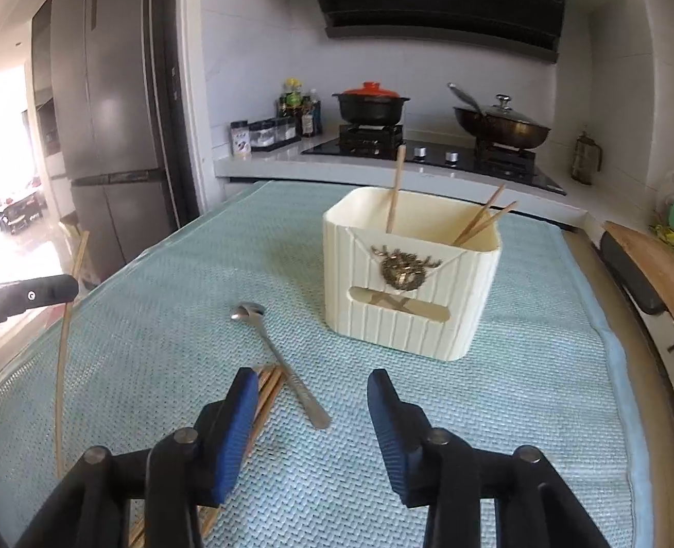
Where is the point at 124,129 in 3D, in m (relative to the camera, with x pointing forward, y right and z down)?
(0.820, -0.707, -0.509)

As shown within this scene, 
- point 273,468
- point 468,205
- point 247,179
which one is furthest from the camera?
point 247,179

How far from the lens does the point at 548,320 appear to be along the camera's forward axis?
1.114 feet

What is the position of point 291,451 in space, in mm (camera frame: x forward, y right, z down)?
(213, -33, 135)

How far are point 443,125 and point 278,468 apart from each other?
123.7cm

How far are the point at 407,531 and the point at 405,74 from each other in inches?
51.28

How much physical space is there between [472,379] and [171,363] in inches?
11.95

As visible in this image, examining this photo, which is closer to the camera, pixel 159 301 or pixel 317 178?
pixel 159 301

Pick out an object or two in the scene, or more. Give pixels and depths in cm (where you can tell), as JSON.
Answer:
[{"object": "metal spoon", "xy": [275, 352], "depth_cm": 30.4}, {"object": "green woven mat", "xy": [521, 399], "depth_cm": 24.9}, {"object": "held chopstick", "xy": [64, 347]}, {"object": "lidded wok", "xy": [501, 128], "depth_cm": 70.7}, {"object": "red-lidded black pot", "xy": [369, 102], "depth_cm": 84.1}, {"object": "cream utensil holder", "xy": [408, 296], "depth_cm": 27.1}]

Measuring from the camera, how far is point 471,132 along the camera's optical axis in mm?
809

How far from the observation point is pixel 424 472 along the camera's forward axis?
6.6 centimetres

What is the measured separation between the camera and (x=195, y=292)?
394 millimetres

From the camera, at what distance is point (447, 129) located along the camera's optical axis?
109.3 cm

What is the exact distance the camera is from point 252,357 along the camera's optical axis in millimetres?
300

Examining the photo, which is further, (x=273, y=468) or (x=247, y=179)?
(x=247, y=179)

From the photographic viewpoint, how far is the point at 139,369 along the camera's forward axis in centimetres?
27.4

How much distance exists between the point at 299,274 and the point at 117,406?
0.283 m

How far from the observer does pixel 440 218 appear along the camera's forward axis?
34.3cm
